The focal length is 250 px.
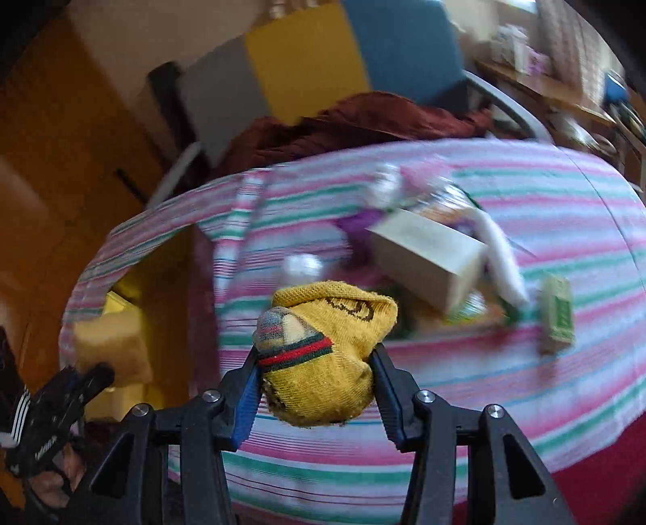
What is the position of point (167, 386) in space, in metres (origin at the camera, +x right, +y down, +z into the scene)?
(-0.207, 0.143, 0.275)

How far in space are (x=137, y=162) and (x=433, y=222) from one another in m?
1.50

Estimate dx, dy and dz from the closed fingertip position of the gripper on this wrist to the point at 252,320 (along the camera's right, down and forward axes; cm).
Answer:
(-7.7, 0.8, 15.0)

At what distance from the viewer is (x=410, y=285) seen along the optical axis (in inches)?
8.68

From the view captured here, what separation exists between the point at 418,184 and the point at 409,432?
30.8 cm

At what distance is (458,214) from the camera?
0.833 feet

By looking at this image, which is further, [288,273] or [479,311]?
[288,273]

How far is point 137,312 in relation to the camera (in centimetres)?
38.0

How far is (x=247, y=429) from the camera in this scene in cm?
7.3

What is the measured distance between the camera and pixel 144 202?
3.552 ft

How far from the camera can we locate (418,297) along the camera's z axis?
220 mm

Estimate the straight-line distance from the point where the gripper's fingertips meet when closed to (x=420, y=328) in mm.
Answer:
117

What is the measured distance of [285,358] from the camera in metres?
0.09

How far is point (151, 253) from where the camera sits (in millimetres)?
358

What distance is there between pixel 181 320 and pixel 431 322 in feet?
1.06

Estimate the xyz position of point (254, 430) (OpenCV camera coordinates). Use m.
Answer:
(-0.064, 0.147, 0.212)

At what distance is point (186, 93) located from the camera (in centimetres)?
71.1

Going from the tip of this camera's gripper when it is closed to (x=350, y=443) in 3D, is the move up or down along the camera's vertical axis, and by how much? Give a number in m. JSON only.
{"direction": "down", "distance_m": 0.104}

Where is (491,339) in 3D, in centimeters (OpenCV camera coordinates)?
(16.4, 5.4, 19.0)

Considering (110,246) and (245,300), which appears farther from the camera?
(110,246)

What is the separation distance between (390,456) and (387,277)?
0.590 ft

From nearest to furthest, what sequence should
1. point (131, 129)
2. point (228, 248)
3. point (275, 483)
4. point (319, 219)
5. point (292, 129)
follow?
1. point (275, 483)
2. point (319, 219)
3. point (228, 248)
4. point (292, 129)
5. point (131, 129)

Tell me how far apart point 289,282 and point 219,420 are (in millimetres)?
190

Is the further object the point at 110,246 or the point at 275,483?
the point at 110,246

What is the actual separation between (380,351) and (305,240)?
239 mm

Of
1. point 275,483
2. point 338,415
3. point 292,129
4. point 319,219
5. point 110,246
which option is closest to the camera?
point 338,415

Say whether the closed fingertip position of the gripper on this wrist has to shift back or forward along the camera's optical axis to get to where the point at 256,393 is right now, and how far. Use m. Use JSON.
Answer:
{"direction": "back", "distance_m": 0.040}
